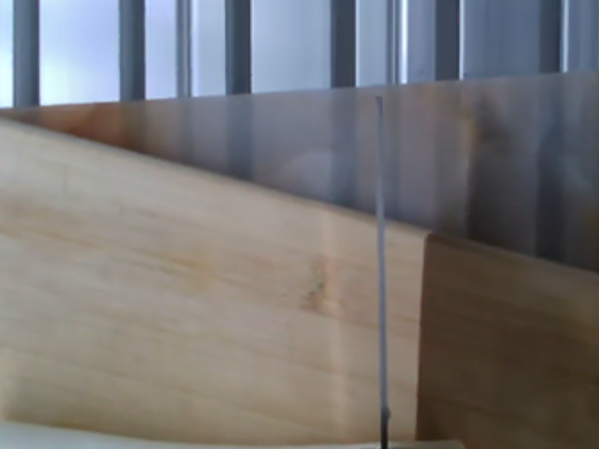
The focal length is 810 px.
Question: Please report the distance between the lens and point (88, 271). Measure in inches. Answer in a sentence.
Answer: The distance between the lens and point (88, 271) is 11.9in.

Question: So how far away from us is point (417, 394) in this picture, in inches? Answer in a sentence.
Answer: In this image, the depth of point (417, 394) is roughly 11.3in.

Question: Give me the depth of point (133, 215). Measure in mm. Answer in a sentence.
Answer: The distance from the camera to point (133, 215) is 299mm.

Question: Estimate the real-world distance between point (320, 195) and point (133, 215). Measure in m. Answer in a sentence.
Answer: Point (320, 195) and point (133, 215) are 0.068m apart.

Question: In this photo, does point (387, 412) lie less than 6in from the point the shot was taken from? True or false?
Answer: False

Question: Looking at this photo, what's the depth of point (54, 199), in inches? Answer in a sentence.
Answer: Measured from the camera, point (54, 199) is 11.9in away.

